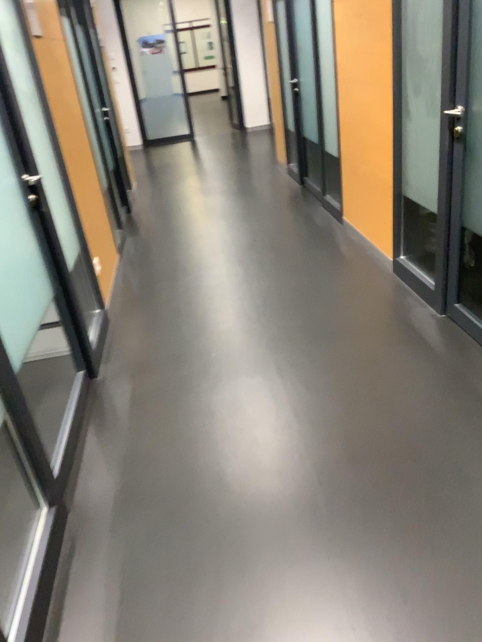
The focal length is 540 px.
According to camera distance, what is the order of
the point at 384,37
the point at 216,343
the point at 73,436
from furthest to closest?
the point at 384,37 → the point at 216,343 → the point at 73,436

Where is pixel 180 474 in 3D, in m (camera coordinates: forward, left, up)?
(2.01, 0.22, -0.60)

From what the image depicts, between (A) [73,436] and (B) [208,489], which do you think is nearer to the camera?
(B) [208,489]

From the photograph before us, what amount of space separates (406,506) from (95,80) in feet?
12.4

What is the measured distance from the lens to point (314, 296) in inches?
127

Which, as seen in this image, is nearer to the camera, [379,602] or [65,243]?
[379,602]

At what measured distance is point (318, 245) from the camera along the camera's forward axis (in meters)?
3.97

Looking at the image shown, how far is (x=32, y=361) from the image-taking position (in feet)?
9.56

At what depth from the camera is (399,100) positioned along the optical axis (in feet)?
9.77

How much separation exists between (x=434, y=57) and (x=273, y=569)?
96.2 inches

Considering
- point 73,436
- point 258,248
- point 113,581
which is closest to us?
point 113,581

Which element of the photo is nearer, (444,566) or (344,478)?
(444,566)

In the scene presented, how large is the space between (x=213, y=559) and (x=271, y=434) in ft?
1.98

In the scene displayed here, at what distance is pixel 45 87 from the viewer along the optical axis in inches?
106

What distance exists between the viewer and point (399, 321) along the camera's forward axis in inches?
110

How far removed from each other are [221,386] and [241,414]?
243mm

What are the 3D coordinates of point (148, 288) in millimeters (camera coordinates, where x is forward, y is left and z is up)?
(3682, 629, 176)

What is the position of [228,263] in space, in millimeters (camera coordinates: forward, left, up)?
(3889, 83, 368)

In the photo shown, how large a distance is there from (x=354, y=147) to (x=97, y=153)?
1756 mm

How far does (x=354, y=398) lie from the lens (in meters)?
2.27

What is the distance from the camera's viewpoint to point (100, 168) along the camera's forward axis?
3730 mm

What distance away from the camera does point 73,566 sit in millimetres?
1682

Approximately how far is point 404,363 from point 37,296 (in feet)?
5.24
